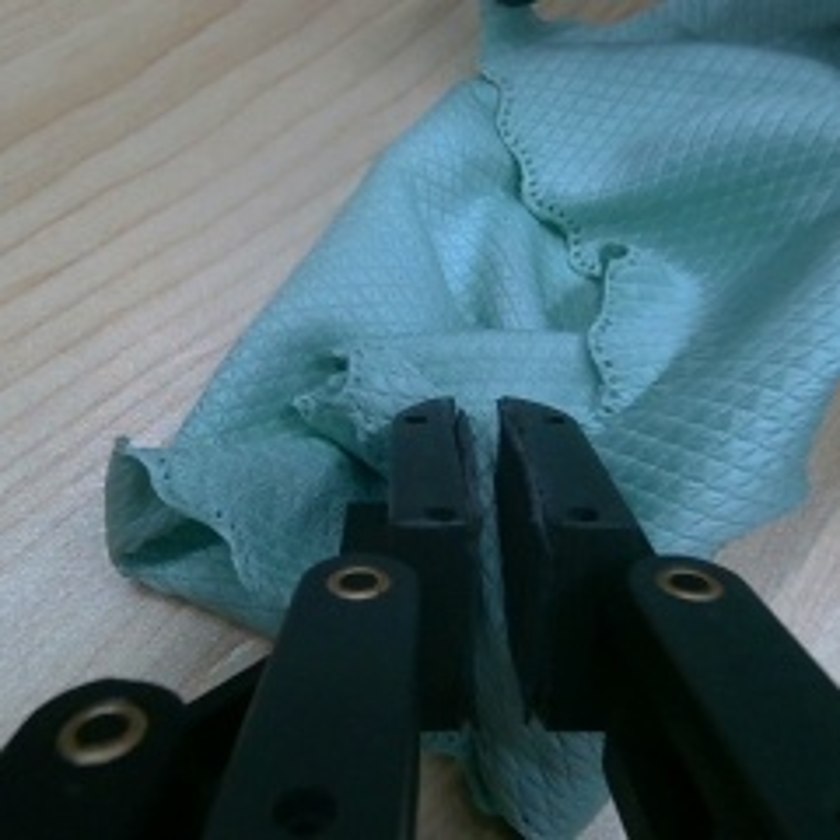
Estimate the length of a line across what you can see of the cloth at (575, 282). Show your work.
Actual size ≈ 7.9 cm
Edges: (404, 139), (807, 476)
Size in pixels = √((807 - 404)² + (476 - 139)²) = 525 px
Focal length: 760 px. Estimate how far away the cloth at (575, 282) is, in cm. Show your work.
Depth = focal length · actual size / size in pixels = 760 · 7.9 / 525 = 11.4 cm
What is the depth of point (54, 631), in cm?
10.3
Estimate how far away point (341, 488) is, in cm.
9.7
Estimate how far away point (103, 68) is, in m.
0.150
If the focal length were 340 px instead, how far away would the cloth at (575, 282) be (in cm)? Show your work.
Depth = focal length · actual size / size in pixels = 340 · 7.9 / 525 = 5.1 cm
